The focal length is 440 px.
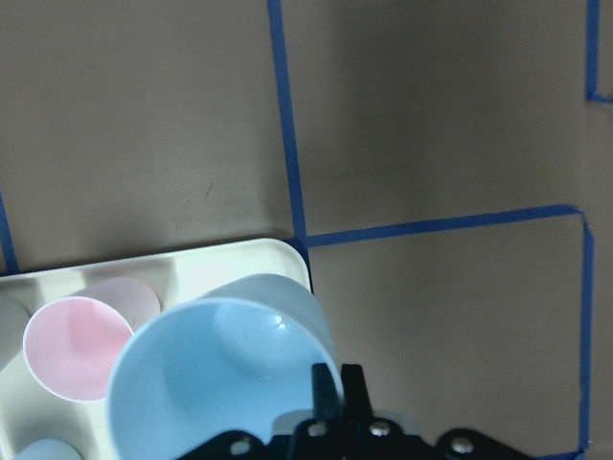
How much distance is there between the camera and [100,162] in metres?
0.350

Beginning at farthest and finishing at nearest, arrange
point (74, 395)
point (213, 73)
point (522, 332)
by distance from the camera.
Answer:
1. point (522, 332)
2. point (213, 73)
3. point (74, 395)

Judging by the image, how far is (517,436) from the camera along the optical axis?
40.7 centimetres

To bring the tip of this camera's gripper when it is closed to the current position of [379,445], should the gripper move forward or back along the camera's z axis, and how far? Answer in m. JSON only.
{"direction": "back", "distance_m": 0.053}

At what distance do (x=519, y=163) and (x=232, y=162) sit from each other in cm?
23.1

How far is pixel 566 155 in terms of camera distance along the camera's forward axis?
35.8 centimetres

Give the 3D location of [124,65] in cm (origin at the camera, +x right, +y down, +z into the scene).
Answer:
(-14.0, -12.6, 33.7)

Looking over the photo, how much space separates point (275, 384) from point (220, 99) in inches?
8.88

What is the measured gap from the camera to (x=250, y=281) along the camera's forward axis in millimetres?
209

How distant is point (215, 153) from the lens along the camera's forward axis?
0.351 m

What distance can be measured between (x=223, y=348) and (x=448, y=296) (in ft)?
0.755

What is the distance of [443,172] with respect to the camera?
0.358 m

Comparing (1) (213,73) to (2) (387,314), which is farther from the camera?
(2) (387,314)

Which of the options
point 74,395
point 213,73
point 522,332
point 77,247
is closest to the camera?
point 74,395

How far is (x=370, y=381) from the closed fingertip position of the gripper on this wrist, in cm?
24.8

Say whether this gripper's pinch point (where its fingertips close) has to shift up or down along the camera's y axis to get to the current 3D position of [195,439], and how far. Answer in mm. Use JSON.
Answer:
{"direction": "down", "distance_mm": 27}

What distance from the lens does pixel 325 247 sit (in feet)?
1.208

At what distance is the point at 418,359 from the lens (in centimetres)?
39.0

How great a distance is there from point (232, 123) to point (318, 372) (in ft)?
0.803

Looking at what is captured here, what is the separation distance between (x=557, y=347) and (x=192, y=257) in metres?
0.325

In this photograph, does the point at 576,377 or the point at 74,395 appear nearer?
the point at 74,395

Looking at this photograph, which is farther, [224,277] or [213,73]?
[224,277]

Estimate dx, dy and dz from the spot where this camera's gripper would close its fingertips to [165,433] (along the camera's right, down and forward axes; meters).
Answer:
(-0.068, 0.021, 0.011)

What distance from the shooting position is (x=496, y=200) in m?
0.363

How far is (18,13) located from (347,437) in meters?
0.377

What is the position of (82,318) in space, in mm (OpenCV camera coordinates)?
(-176, 68, 346)

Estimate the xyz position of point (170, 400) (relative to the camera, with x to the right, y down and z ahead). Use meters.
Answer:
(-0.057, 0.069, 0.182)
